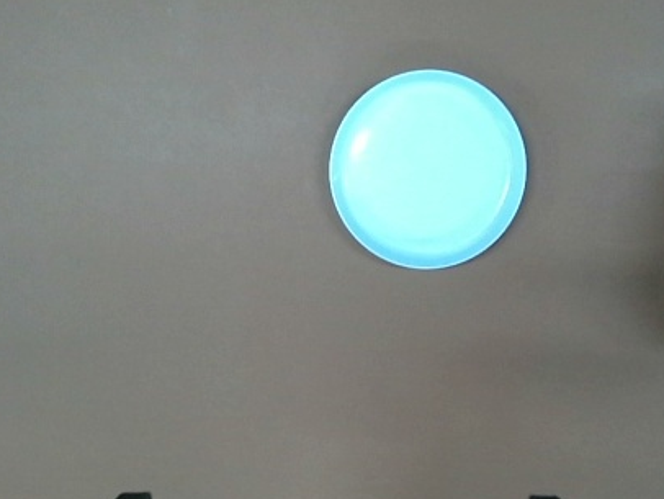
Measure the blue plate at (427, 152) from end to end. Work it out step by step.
Actual span ≈ 18.6 cm
Opposite edges: (427, 71), (427, 269)
Span in the image = 269 - 71 = 198 px
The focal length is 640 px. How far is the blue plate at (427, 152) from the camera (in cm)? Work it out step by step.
Depth = focal length × actual span / span in the image = 640 × 18.6 / 198 = 60.1 cm
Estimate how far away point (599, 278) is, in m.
0.627
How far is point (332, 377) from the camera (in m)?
0.660
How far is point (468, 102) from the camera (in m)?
0.595
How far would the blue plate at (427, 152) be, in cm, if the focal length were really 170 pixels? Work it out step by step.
Depth = focal length × actual span / span in the image = 170 × 18.6 / 198 = 16.0 cm
